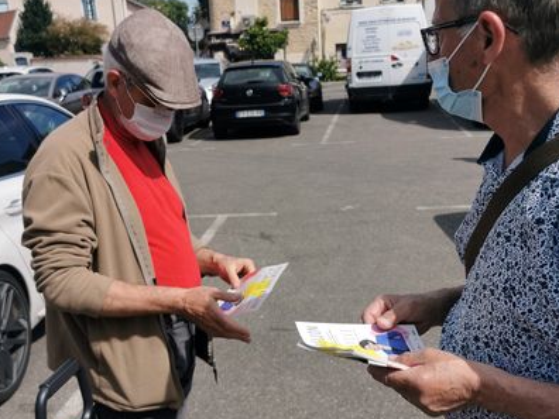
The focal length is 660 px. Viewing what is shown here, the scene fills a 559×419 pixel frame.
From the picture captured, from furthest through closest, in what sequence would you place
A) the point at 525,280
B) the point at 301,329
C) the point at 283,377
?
1. the point at 283,377
2. the point at 301,329
3. the point at 525,280

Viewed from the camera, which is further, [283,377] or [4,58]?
[4,58]

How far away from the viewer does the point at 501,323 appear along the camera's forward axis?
1.32 m

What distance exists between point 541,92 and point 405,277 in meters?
4.22

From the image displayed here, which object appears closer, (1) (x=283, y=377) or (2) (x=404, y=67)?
(1) (x=283, y=377)

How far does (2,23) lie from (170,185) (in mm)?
62701

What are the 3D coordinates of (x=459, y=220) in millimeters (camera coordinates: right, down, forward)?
(1924, 121, 7007)

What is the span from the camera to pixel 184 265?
7.06 ft

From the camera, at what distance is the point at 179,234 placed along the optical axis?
216cm

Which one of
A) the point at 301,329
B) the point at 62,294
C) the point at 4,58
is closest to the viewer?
the point at 301,329

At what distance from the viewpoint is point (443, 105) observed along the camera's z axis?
169 cm

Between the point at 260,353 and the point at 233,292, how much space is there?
7.25 ft

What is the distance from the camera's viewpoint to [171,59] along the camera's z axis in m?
1.99

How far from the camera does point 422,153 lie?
11.5m

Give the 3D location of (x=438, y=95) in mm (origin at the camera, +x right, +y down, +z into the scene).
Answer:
(409, -295, 1694)

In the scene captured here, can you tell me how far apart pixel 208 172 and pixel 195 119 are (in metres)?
5.66

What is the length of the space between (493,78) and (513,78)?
0.04m

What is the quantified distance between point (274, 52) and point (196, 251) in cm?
3650

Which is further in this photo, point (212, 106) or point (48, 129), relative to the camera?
point (212, 106)

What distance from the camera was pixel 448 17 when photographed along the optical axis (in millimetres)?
1407

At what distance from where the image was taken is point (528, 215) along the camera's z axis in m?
1.23

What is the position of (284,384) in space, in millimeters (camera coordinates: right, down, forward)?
(29, 1016, 3785)

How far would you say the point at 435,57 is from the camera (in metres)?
1.59
